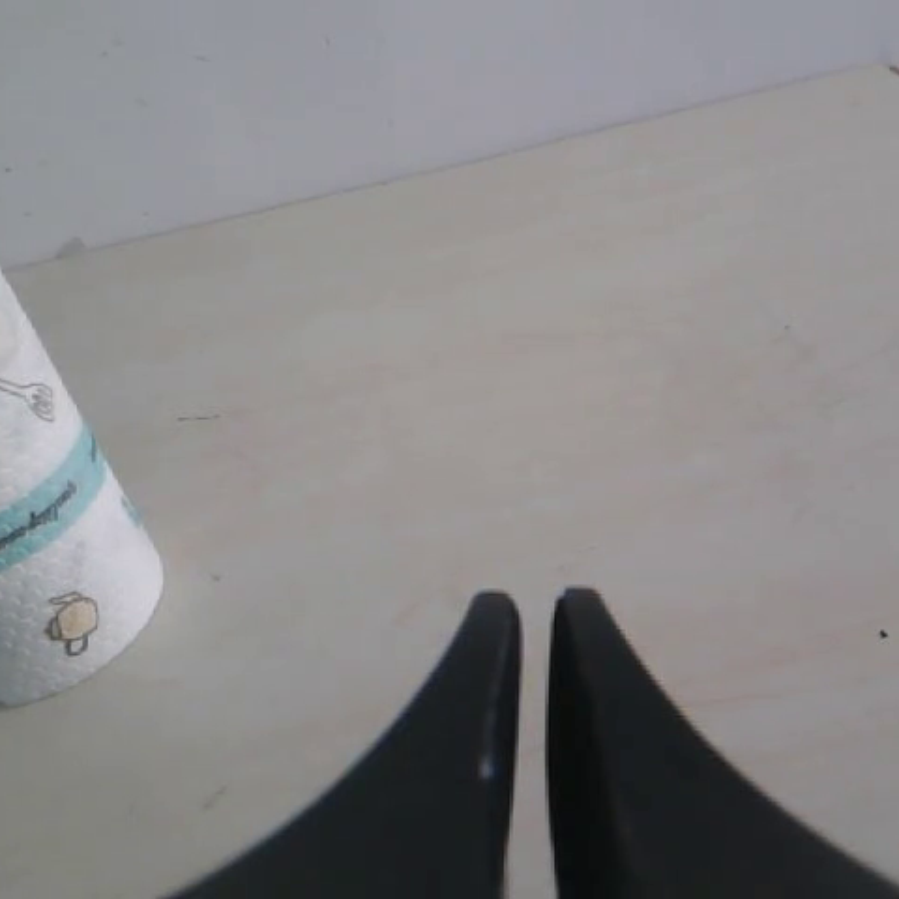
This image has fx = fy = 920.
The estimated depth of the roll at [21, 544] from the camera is 31.2 centimetres.
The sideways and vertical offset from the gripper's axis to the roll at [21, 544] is 17.2 centimetres to the left and 7.9 centimetres down.
